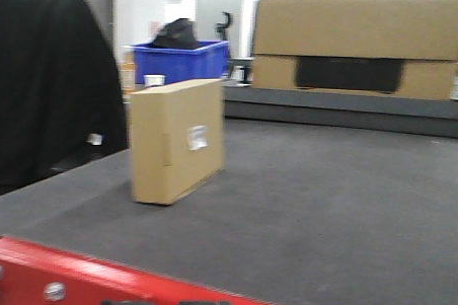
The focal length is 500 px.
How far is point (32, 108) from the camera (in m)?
1.12
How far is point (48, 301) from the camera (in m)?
0.48
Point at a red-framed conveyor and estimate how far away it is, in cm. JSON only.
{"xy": [327, 228], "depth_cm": 61.5}
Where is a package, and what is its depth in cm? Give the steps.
Position in the image: (176, 142)
Opposite edges: (174, 83), (180, 198)
Size in pixels = √((180 − 174)² + (198 − 83)²) = 115 px
Actual size ≈ 16.1 cm
Distance from the camera = focal length × actual size ÷ size in pixels = 500 × 16.1 ÷ 115 = 70.0 cm
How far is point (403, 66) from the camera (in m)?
1.18
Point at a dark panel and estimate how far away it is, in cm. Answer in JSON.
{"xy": [350, 74], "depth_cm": 124.6}
